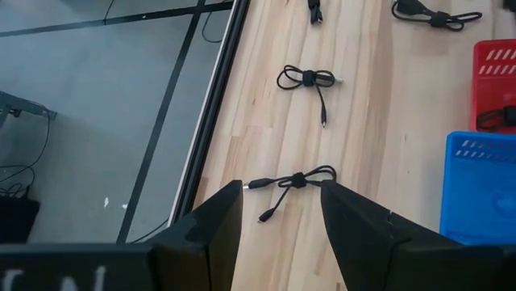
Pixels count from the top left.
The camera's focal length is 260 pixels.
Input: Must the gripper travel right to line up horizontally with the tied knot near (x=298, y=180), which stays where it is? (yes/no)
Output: Yes
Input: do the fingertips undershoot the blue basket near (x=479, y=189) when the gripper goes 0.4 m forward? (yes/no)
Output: No
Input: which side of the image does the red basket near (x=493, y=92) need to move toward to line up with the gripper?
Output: left
